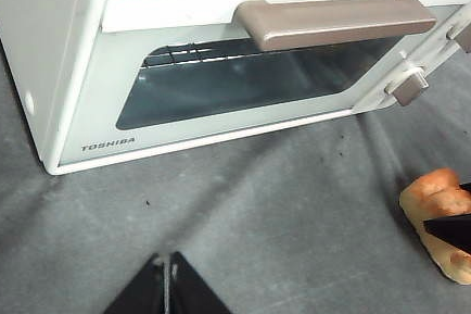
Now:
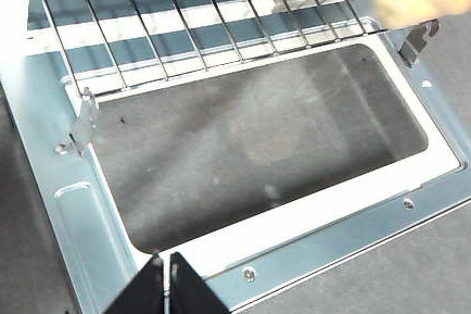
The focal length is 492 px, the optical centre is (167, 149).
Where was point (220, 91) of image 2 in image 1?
[225, 180]
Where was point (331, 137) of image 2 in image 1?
[315, 219]
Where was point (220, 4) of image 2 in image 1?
[226, 112]
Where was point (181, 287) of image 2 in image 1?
on the gripper
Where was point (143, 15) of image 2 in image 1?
[167, 121]
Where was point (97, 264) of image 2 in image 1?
out of view
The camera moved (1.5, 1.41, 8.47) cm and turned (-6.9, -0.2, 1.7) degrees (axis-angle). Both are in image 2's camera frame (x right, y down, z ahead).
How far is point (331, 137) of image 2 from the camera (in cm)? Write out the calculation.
Match in image 1: (315, 219)
Lens distortion: small
Corrected for the turn = (315, 219) rotated by (6.9, 0.2, -1.7) degrees = (317, 155)
Disparity in y = 155 − 137 = 18 px
Pixels from centre = 155 − 149 = 6 px
Depth = (focal length × move down − pixels from centre × move ahead) / disparity = (492 × 1.41 − 6 × 8.47) / 18 = (693.72 − 50.82) / 18 = 642.9 / 18 = 35.7 cm
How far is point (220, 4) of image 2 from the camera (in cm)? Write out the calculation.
Match in image 1: (226, 112)
Lens distortion: small
Corrected for the turn = (226, 112) rotated by (6.9, 0.2, -1.7) degrees = (227, 50)
Disparity in y = 50 − 4 = 46 px
Pixels from centre = 50 − 149 = -99 px
Depth = (focal length × move down − pixels from centre × move ahead) / disparity = (492 × 1.41 − (-99) × 8.47) / 46 = (693.72 − (-838.53)) / 46 = 1532.25 / 46 = 33.3 cm
